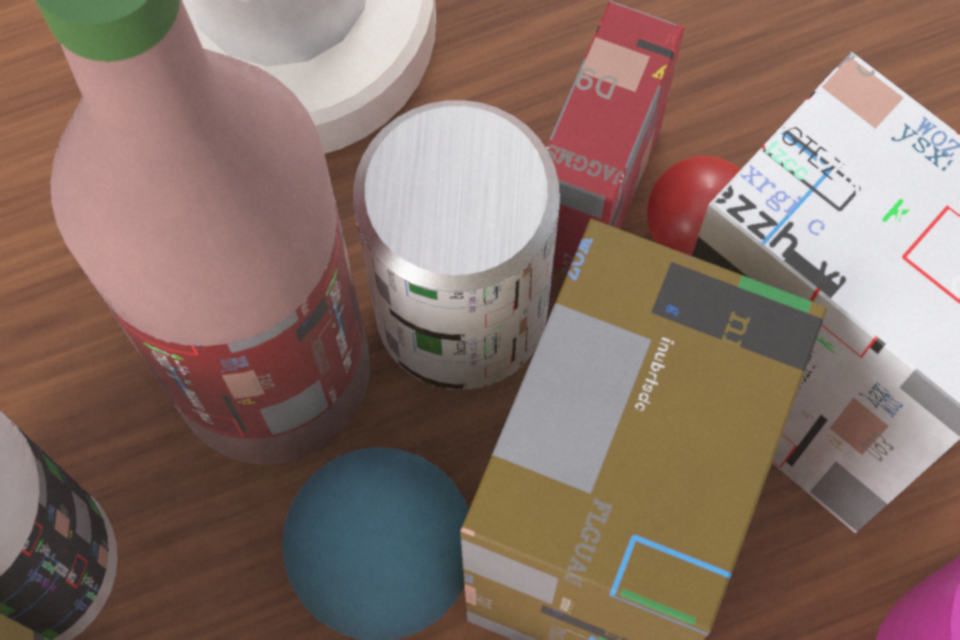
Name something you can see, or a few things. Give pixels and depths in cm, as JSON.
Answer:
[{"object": "can", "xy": [458, 241], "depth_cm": 52.2}, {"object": "box", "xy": [634, 447], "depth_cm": 45.0}]

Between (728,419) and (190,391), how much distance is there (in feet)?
0.597

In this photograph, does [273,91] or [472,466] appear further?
[472,466]

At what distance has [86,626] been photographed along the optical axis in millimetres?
605

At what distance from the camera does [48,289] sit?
2.123ft

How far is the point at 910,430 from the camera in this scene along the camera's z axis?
19.75 inches

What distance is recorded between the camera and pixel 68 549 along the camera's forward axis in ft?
1.789

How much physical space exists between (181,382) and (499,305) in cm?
10.5

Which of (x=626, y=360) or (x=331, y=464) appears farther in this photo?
(x=331, y=464)

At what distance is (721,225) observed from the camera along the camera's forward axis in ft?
1.599

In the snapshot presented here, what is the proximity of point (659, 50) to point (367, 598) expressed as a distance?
0.215 metres

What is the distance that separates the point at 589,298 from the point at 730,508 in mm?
70

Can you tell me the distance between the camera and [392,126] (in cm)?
53.6

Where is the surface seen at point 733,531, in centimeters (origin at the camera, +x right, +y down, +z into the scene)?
(6.7, 5.6, 44.3)

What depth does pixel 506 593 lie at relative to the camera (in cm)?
51.1

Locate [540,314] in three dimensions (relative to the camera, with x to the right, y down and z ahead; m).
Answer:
(0.022, -0.002, 0.598)

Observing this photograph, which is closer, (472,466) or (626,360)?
(626,360)

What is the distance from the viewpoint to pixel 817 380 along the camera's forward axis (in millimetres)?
526
